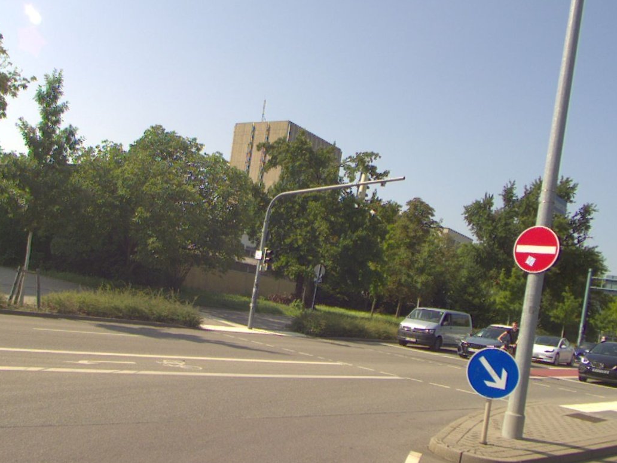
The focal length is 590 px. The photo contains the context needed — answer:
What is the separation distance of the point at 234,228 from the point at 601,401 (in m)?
15.3

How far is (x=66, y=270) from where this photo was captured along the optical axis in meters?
35.1

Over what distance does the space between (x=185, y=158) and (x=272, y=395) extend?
22228 millimetres

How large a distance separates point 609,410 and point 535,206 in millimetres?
59433

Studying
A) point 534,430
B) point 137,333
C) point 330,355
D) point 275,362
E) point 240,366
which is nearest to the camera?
point 534,430

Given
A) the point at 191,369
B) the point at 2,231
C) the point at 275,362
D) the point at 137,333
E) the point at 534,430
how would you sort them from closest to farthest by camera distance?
the point at 534,430, the point at 191,369, the point at 275,362, the point at 137,333, the point at 2,231

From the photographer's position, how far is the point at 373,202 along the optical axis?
141 ft

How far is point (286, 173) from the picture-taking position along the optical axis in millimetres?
40555

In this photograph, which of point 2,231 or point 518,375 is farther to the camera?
point 2,231

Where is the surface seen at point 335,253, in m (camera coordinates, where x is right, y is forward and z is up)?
(1.57, 36.57, -1.31)

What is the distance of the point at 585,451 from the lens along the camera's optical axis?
7895 mm

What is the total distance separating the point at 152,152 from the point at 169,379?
60.1 ft

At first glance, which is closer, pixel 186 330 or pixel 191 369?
pixel 191 369

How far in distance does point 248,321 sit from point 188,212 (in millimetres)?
5247

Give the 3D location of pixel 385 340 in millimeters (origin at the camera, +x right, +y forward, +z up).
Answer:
(3641, 28843, -5059)

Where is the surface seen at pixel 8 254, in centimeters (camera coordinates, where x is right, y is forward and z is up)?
(-1702, 3159, -117)

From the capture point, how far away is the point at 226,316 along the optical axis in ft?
84.7

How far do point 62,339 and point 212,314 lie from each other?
13868 mm

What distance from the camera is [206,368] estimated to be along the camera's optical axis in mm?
10866

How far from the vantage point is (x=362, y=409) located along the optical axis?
9.01 metres

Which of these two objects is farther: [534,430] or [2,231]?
[2,231]

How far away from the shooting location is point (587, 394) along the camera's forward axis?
17494 millimetres

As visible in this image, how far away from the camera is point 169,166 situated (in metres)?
27.0
